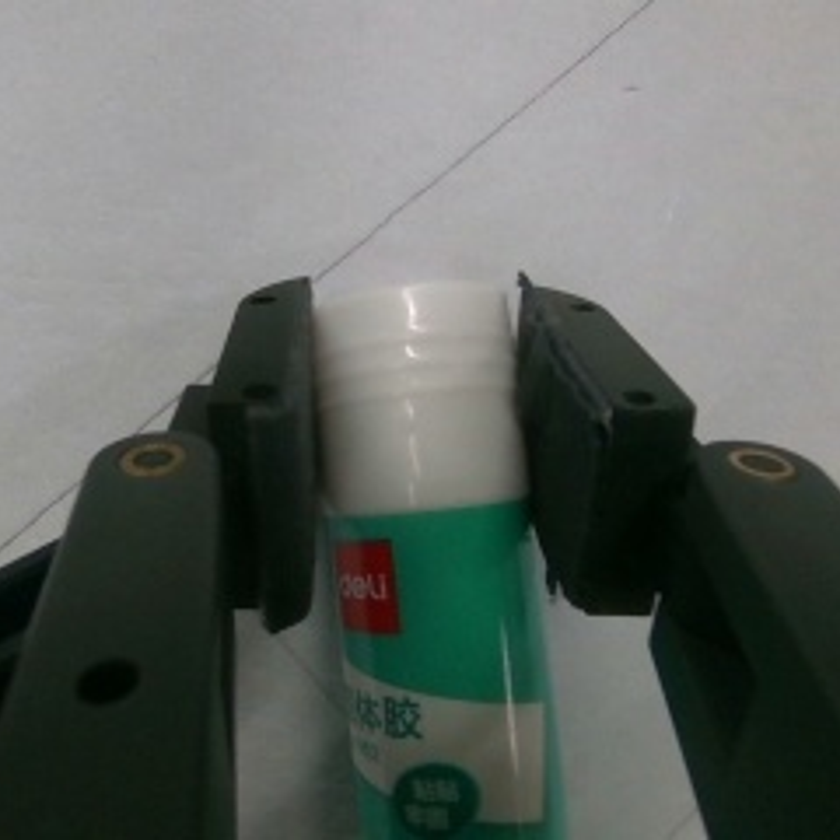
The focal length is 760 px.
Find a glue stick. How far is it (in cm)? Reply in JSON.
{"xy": [421, 446], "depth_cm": 8.7}
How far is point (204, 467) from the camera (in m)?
0.074
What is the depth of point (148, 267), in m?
0.108
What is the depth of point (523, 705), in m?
0.083
